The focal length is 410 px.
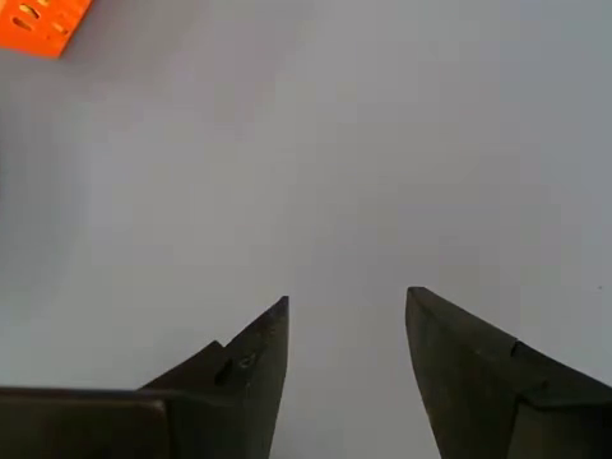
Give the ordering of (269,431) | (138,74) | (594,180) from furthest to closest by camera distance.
(138,74), (594,180), (269,431)

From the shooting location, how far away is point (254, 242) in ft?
0.72

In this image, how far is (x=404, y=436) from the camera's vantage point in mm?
217

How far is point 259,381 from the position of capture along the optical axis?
6.8cm

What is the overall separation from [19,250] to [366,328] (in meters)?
0.20

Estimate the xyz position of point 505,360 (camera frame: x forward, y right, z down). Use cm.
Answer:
(6.5, 3.2, 2.1)

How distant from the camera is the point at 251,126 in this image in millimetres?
218

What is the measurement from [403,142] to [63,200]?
0.19 metres

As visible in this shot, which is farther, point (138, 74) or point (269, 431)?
point (138, 74)

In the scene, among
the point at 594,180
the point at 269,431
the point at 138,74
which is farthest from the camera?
the point at 138,74

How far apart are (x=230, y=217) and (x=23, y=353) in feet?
0.49

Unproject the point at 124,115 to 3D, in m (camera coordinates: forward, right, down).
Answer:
(0.224, -0.100, -0.063)

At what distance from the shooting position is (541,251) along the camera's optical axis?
0.678 feet

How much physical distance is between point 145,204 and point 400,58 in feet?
0.51

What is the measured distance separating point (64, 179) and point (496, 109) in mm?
234

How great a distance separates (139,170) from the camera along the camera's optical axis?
22.5cm

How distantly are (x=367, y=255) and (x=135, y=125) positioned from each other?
0.472 ft

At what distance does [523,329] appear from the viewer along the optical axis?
209 mm

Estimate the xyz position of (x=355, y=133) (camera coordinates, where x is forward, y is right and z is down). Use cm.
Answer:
(21.3, 2.5, -4.9)

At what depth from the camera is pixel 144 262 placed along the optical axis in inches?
8.92

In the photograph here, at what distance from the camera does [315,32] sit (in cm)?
21.3

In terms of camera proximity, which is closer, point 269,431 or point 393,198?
point 269,431
